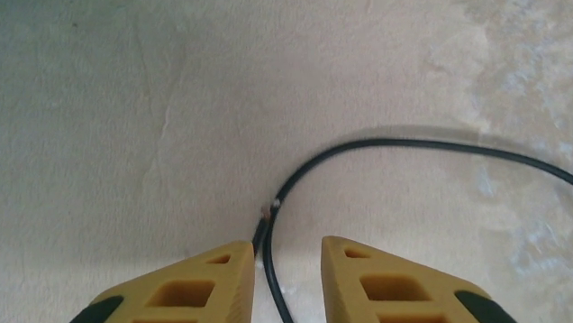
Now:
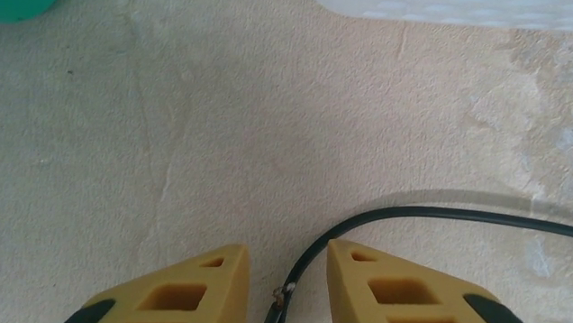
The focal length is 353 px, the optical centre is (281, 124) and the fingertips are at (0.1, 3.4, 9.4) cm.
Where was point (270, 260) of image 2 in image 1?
[258, 186]
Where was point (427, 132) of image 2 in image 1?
[392, 76]
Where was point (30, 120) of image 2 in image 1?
[39, 68]
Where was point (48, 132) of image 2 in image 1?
[57, 79]
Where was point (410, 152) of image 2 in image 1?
[378, 93]
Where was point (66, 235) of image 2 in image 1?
[77, 169]
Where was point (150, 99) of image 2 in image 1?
[149, 49]
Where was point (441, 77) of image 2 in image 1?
[405, 28]
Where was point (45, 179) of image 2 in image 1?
[56, 121]
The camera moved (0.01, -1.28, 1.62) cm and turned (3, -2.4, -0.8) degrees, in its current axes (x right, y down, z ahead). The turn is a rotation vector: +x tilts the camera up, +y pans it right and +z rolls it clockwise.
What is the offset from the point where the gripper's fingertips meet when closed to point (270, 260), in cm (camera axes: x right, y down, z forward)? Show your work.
Match in image 1: (258, 186)
Lens distortion: small
Without the rotation = (258, 186) rotated by (-3, 2.4, 0.8) degrees = (272, 205)
Shift in y = 205 - 260 = -55 px
Pixels from centre = 205 - 124 = 81 px
Depth = (focal length * move down - pixels from centre * move ahead) / shift = (353 * (-1.28) - 81 * 1.62) / (-55) = (-451.84 - 131.22) / (-55) = -583.06 / (-55) = 10.6 cm
Right of the camera = (x - centre x) * depth / focal length = (270 - 281) * 10.6 / 353 = -0.3 cm
Down from the camera = (y - centre y) * depth / focal length = (260 - 124) * 10.6 / 353 = 4.1 cm
From the fingertips = (right, down, depth) - fingertips = (-0.3, 4.1, 10.6) - (0.1, 3.4, 9.4) = (-0.4, 0.7, 1.2) cm
Between the fingers? maybe
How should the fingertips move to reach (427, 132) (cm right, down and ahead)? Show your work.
Match in image 1: (392, 76)
Lens distortion: small
Without the rotation = (392, 76) rotated by (-3, 2.4, 0.8) degrees = (408, 96)
Shift in y = 96 - 132 = -36 px
Pixels from centre = 96 - 124 = -28 px
Depth = (focal length * move down - pixels from centre * move ahead) / shift = (353 * (-1.28) - (-28) * 1.62) / (-36) = (-451.84 - (-45.36)) / (-36) = -406.48 / (-36) = 11.3 cm
Right of the camera = (x - centre x) * depth / focal length = (427 - 281) * 11.3 / 353 = 4.7 cm
Down from the camera = (y - centre y) * depth / focal length = (132 - 124) * 11.3 / 353 = 0.3 cm
From the fingertips = (right, down, depth) - fingertips = (4.7, 0.3, 11.3) - (0.1, 3.4, 9.4) = (4.6, -3.1, 1.9) cm
Between the fingers? no
